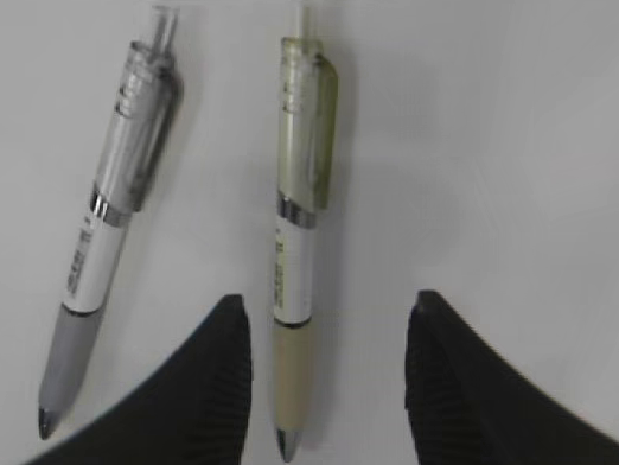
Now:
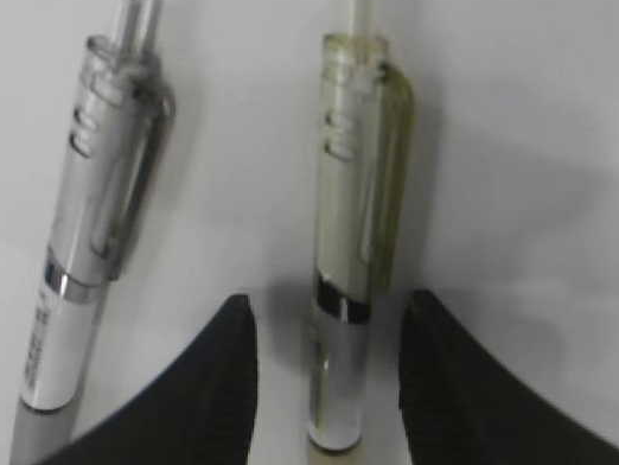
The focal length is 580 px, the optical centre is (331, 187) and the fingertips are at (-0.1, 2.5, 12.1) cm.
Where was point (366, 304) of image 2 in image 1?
[312, 214]
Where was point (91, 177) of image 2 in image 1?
[129, 133]
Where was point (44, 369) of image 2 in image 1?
[84, 279]
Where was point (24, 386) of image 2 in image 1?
[66, 292]
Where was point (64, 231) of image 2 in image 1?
[107, 171]
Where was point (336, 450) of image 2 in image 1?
[293, 324]
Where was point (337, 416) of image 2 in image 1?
[294, 298]
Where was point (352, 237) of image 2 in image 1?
[302, 167]
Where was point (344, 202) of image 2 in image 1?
[296, 141]
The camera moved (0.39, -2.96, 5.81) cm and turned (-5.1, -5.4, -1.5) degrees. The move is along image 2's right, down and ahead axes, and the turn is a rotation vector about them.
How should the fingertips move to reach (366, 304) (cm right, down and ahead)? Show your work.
Same point in image 1: (312, 214)
Lens distortion: small
Corrected for the turn = (312, 214) rotated by (5.1, 5.4, 1.5) degrees = (367, 163)
Shift in y = 163 - 304 = -141 px
Pixels from centre = 163 - 187 = -24 px
Depth = (focal length * move down - pixels from centre * move ahead) / shift = (580 * (-2.96) - (-24) * 5.81) / (-141) = (-1716.8 - (-139.44)) / (-141) = -1577.36 / (-141) = 11.2 cm
Right of the camera = (x - centre x) * depth / focal length = (366 - 331) * 11.2 / 580 = 0.7 cm
Down from the camera = (y - centre y) * depth / focal length = (304 - 187) * 11.2 / 580 = 2.3 cm
From the fingertips = (right, down, depth) - fingertips = (0.7, 2.3, 11.2) - (-0.1, 2.5, 12.1) = (0.8, -0.2, -0.9) cm
Between the fingers? yes
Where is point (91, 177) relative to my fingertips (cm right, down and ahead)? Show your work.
Same point in image 1: (129, 133)
Lens distortion: small
Corrected for the turn = (129, 133) rotated by (5.1, 5.4, 1.5) degrees = (189, 78)
Shift in y = 78 - 177 = -99 px
Pixels from centre = 78 - 187 = -109 px
Depth = (focal length * move down - pixels from centre * move ahead) / shift = (580 * (-2.96) - (-109) * 5.81) / (-99) = (-1716.8 - (-633.29)) / (-99) = -1083.51 / (-99) = 10.9 cm
Right of the camera = (x - centre x) * depth / focal length = (91 - 331) * 10.9 / 580 = -4.5 cm
Down from the camera = (y - centre y) * depth / focal length = (177 - 187) * 10.9 / 580 = -0.2 cm
From the fingertips = (right, down, depth) - fingertips = (-4.5, -0.2, 10.9) - (-0.1, 2.5, 12.1) = (-4.4, -2.7, -1.2) cm
Between the fingers? no
